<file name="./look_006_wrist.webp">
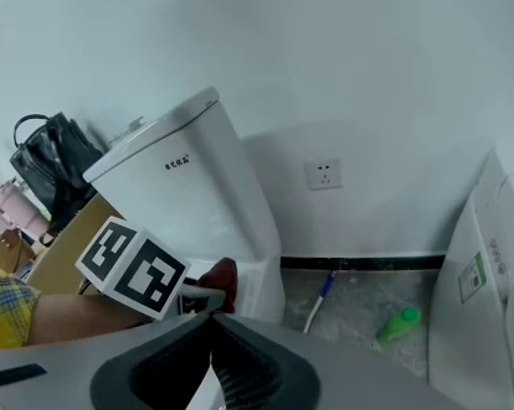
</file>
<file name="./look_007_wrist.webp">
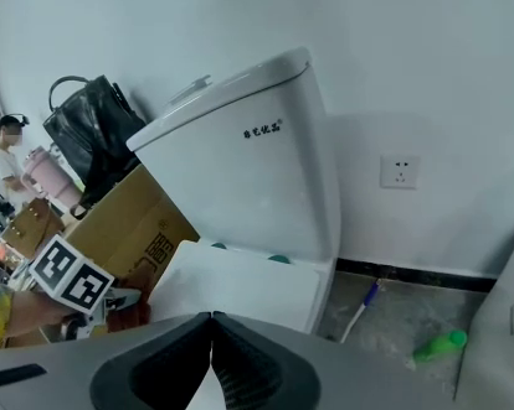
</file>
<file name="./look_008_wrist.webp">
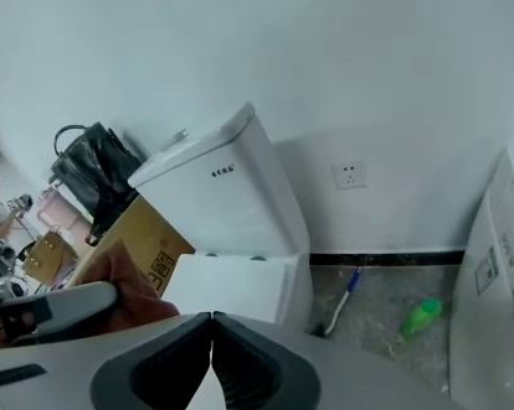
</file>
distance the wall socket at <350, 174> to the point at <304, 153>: 0.131 m
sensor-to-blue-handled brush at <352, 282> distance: 0.687 m
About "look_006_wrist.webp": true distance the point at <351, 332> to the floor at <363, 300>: 0.120 m
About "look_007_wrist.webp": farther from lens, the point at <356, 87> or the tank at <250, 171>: the point at <356, 87>
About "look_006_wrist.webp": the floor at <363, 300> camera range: 0.598 m
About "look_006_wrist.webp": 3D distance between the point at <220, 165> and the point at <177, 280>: 0.170 m
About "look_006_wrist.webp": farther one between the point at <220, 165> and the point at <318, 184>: the point at <318, 184>
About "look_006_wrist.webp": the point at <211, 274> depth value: 0.265 m
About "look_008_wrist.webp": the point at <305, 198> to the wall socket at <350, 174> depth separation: 0.103 m
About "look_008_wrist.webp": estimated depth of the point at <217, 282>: 0.424 m
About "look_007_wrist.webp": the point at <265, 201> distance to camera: 0.286 m
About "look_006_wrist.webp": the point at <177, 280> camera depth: 0.156 m
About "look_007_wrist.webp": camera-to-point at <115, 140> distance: 0.415 m
